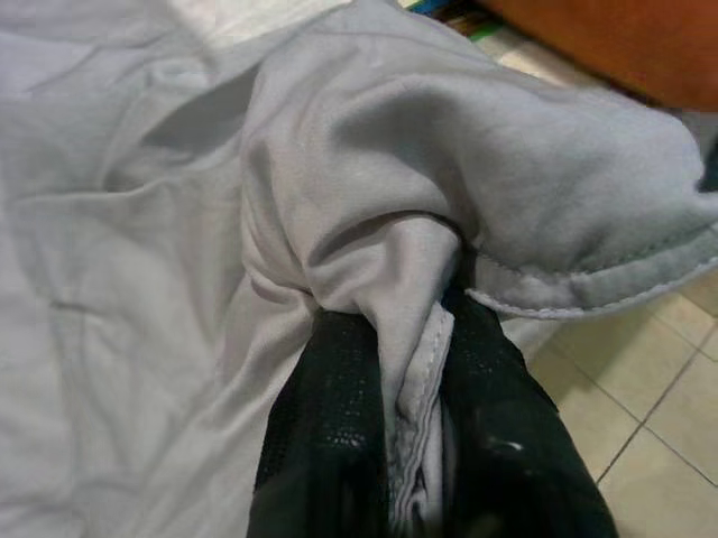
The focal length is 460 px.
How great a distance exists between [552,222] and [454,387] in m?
0.03

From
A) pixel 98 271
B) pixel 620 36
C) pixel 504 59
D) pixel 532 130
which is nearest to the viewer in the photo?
pixel 532 130

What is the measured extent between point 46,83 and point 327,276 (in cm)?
45.1

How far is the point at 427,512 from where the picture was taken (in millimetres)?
61

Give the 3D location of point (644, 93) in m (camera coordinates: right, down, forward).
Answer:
(0.242, -0.153, 0.384)

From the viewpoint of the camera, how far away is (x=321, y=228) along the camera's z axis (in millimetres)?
77

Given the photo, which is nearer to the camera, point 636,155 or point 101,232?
point 636,155

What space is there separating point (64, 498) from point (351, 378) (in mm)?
214

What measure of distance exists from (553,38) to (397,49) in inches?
15.68

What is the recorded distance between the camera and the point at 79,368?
0.23m

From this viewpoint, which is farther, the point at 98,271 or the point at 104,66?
the point at 104,66

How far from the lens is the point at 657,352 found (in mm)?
867

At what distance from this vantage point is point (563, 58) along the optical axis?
443mm

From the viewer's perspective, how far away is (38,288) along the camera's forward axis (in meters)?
0.25

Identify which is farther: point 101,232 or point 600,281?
point 101,232

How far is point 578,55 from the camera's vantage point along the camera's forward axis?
409 mm

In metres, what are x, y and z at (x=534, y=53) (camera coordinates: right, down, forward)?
(0.172, -0.219, 0.448)

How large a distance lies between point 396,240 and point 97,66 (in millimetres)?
462

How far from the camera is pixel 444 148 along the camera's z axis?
2.81 inches

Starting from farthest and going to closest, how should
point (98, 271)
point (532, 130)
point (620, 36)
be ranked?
1. point (620, 36)
2. point (98, 271)
3. point (532, 130)

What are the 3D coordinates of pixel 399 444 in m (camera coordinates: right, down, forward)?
(0.005, 0.025, 0.064)

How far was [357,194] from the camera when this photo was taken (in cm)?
7.5
